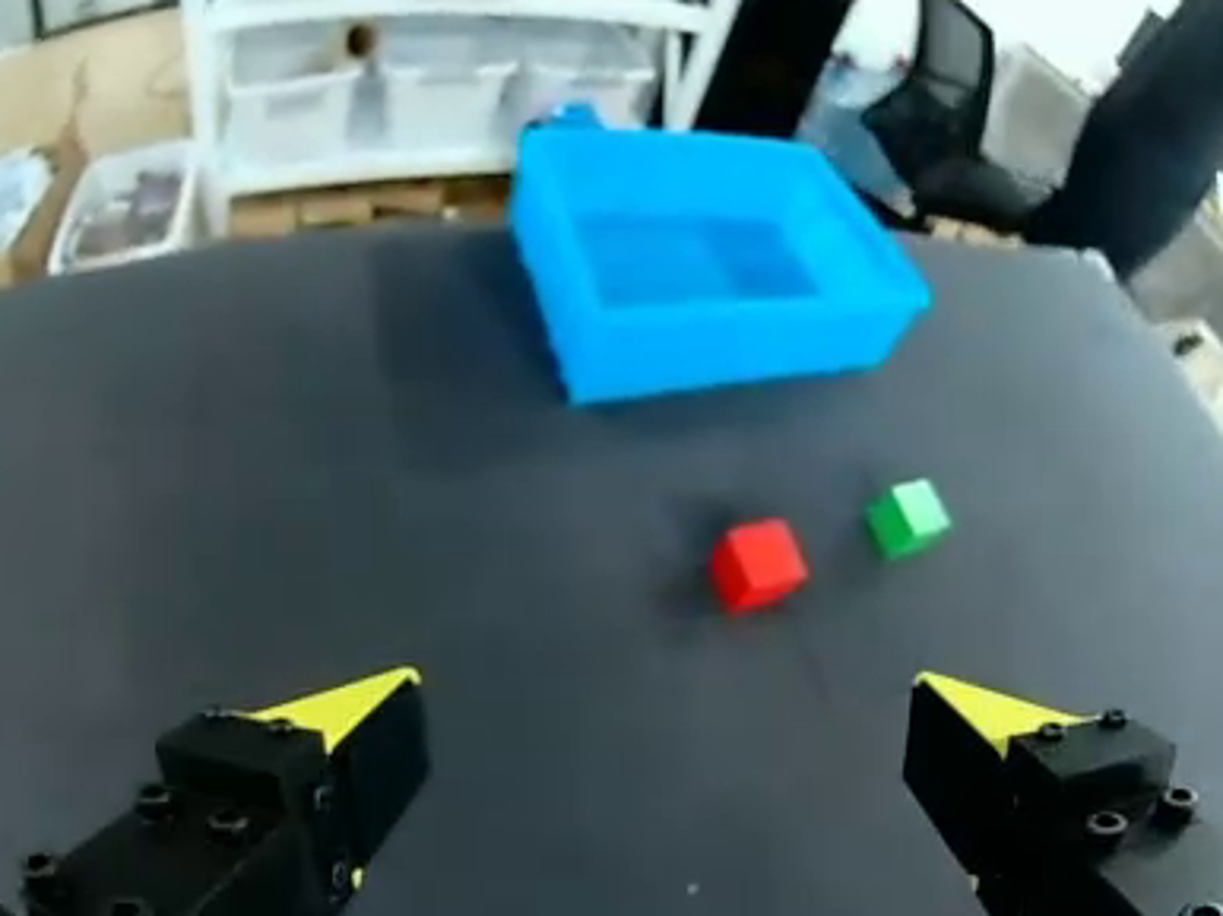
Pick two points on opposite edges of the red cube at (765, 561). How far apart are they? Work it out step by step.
Actual size ≈ 4.5 cm
Opposite edges: (710, 580), (801, 550)
Size in the image = √((801 − 710)² + (580 − 550)²) = 96 px
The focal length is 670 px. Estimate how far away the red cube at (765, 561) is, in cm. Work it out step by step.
Distance = focal length × actual size / size in the image = 670 × 4.5 / 96 = 31.4 cm
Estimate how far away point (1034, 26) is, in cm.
216.0
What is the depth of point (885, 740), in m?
0.290
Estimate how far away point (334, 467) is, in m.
0.293
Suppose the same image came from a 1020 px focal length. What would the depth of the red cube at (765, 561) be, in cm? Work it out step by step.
Distance = focal length × actual size / size in the image = 1020 × 4.5 / 96 = 47.8 cm
